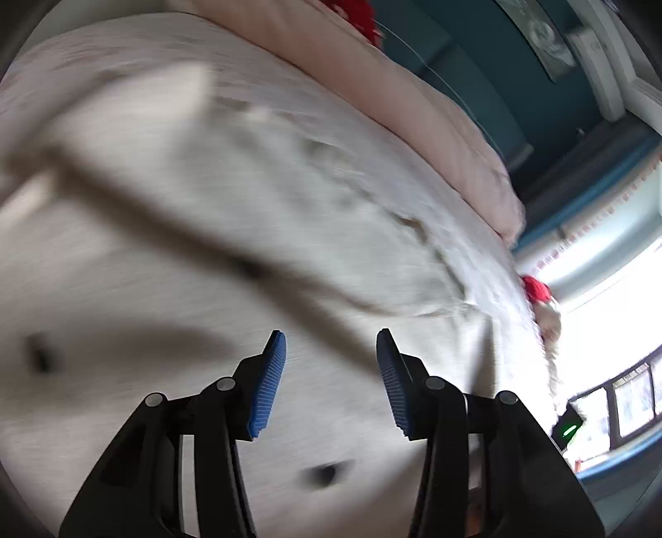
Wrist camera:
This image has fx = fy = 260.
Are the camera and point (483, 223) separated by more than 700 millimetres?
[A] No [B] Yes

[B] Yes

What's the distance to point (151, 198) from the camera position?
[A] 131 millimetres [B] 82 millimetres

[A] 131 millimetres

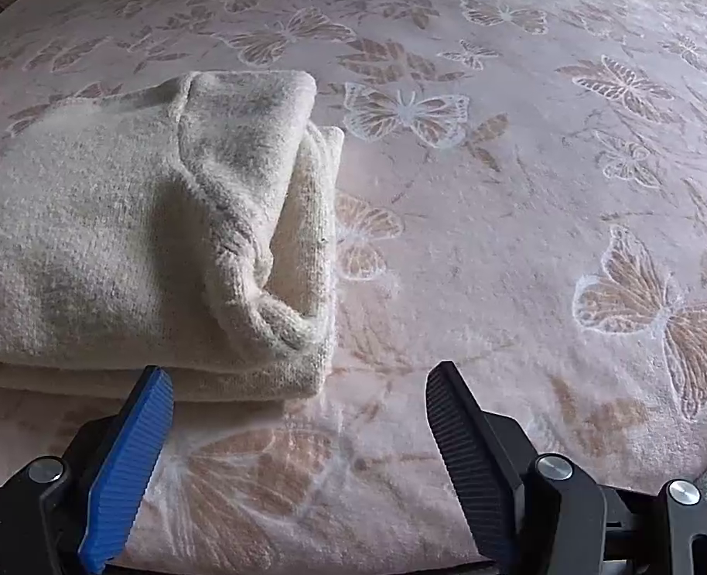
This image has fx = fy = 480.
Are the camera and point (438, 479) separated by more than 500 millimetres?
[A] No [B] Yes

[A] No

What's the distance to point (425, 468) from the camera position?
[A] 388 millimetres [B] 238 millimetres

[B] 238 millimetres

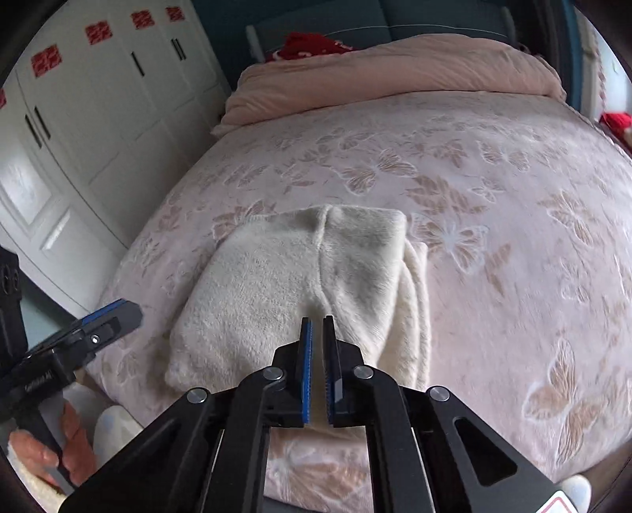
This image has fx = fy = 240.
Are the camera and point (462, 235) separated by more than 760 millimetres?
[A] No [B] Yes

[A] No

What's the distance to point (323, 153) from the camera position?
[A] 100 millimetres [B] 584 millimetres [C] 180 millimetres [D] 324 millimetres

[B] 584 millimetres

